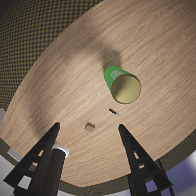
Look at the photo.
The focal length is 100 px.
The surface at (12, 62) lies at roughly one hundred two centimetres from the camera.
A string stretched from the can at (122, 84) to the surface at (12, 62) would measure one hundred sixty centimetres.
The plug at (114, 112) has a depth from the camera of thirty-two centimetres.
